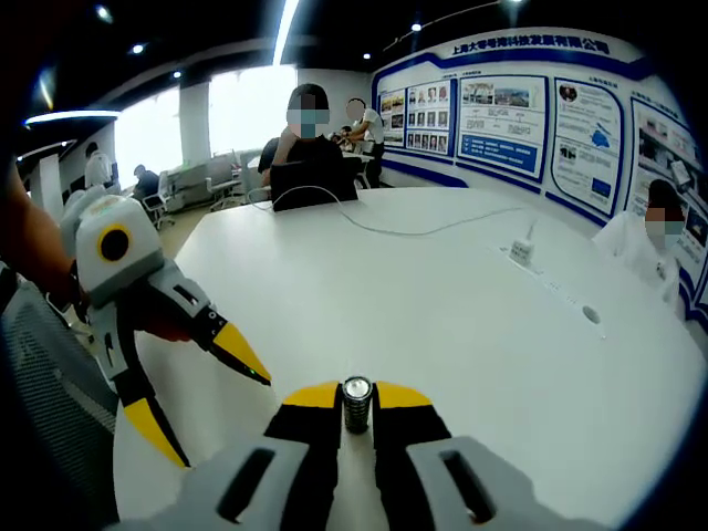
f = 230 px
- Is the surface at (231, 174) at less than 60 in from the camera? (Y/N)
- N.
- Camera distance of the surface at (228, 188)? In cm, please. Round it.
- Roughly 344 cm.
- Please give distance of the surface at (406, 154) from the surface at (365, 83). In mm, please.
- Roughly 2131 mm.
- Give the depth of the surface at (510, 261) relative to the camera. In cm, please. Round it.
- Roughly 35 cm.
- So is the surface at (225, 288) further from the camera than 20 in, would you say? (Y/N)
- N.
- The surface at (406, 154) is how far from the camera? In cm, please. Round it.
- Roughly 339 cm.
